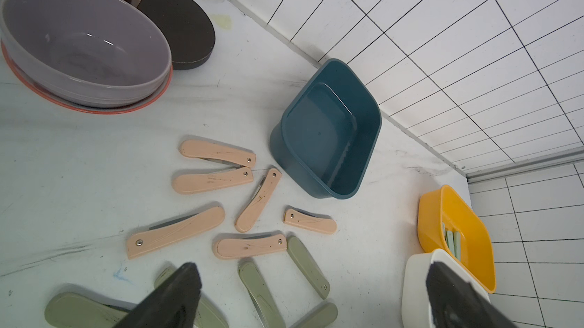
**What side-to-side motion aligns the claw with the grey bowl near (89, 47)?
a) 8.8 in to the right
b) 8.8 in to the left**
b

**What's the approach-axis offset to the grey bowl near (89, 47) from the fingertips?
a) 5.2 in
b) 11.2 in
c) 7.6 in**
c

